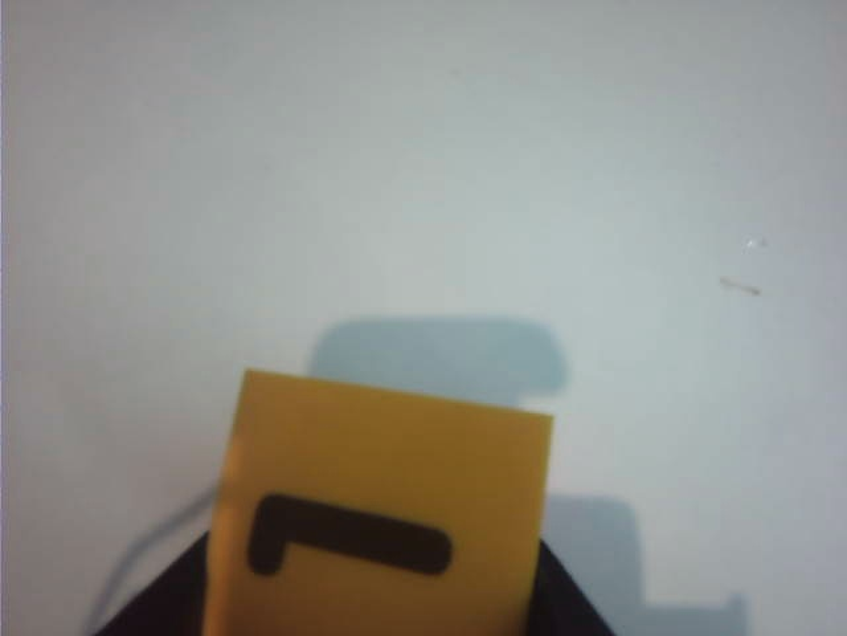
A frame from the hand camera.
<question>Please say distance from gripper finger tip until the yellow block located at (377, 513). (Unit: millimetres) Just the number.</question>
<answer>9</answer>
